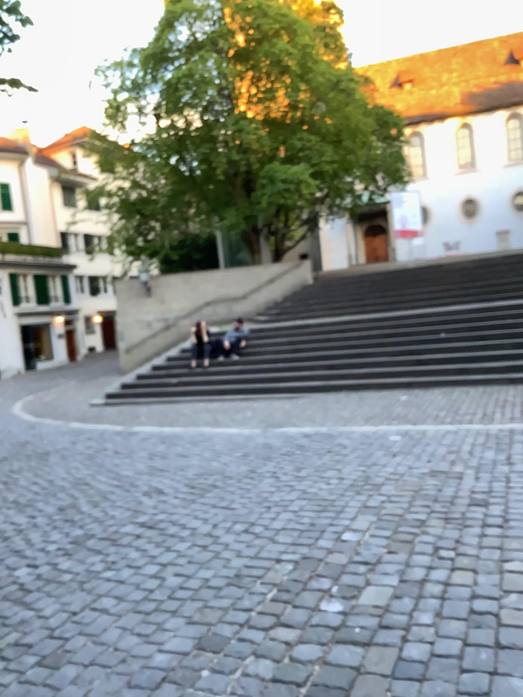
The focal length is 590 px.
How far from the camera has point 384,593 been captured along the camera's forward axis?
2891 mm

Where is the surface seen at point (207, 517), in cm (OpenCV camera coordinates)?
(-39, 131, 435)

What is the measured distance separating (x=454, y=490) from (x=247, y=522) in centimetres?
157

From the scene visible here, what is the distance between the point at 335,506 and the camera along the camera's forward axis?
4301 mm

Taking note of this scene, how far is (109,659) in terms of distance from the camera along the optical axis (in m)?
2.58

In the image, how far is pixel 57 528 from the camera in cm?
448

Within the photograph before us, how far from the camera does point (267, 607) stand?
9.47 feet

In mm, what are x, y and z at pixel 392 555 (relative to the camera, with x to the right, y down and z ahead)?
(747, 1215, 3326)

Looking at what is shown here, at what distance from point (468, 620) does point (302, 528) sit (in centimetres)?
148

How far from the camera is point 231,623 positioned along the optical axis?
276 centimetres

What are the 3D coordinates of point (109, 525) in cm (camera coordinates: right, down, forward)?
(-113, 138, 440)

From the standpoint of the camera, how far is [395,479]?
482cm

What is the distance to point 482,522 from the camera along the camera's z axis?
3686mm

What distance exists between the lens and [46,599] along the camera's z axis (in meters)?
3.25
